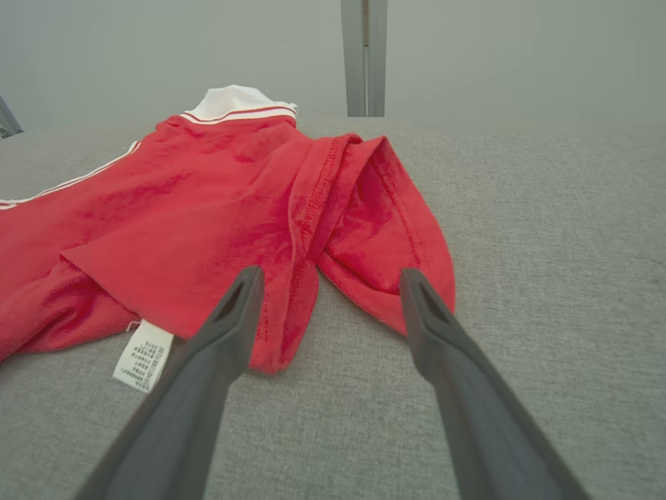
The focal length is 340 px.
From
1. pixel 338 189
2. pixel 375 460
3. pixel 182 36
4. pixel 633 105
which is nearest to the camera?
pixel 375 460

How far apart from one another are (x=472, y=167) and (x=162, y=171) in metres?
0.25

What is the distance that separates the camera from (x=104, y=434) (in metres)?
0.15

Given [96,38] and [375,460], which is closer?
[375,460]

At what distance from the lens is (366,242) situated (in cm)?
19.7

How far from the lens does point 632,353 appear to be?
0.512ft

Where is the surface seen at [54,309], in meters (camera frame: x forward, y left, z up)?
(0.175, 0.149, -0.032)

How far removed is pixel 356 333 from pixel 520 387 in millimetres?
75

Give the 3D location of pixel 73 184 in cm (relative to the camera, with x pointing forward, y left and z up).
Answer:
(30.2, 23.8, 6.0)

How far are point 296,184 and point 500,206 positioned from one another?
0.465 feet

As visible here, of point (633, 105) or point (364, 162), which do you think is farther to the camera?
point (633, 105)

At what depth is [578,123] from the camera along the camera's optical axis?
13.44 inches

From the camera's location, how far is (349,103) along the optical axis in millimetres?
681

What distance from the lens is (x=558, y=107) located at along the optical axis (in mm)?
604

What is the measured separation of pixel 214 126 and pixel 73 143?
212 millimetres

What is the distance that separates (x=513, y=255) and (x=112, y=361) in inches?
9.04

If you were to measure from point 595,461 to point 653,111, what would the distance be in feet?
2.30

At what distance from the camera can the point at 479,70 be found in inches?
23.38

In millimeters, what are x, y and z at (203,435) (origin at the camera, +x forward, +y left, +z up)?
(65, 25, -36)

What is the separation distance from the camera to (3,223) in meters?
0.26

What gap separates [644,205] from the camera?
0.23 metres

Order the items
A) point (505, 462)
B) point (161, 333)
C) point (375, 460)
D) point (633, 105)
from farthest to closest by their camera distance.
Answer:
point (633, 105)
point (161, 333)
point (375, 460)
point (505, 462)

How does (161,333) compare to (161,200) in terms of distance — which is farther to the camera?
(161,200)
